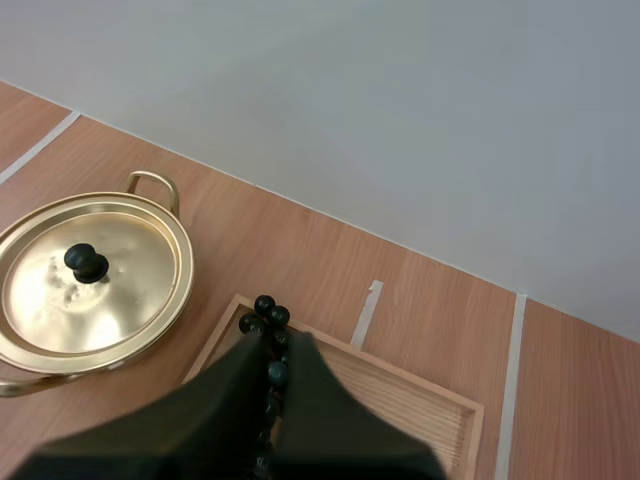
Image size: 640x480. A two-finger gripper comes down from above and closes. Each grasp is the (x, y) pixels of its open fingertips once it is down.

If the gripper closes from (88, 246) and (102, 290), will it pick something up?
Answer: Yes

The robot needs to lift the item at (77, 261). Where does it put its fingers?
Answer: [[80, 240], [91, 304]]

